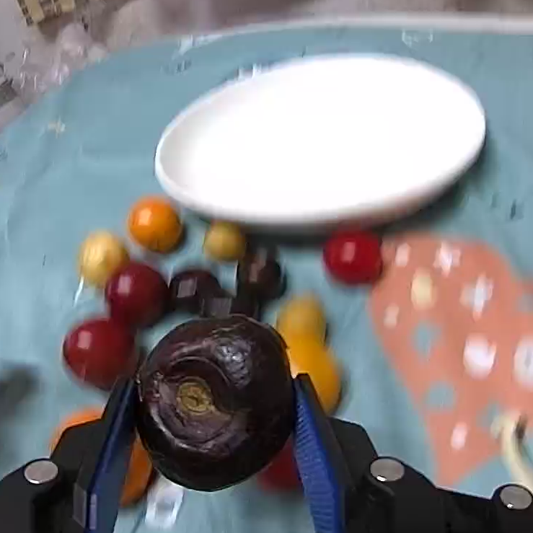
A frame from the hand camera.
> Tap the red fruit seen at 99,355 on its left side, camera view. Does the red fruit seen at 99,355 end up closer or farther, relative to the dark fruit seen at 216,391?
closer
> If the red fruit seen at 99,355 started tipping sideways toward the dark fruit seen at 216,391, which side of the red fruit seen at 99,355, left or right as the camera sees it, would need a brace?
right
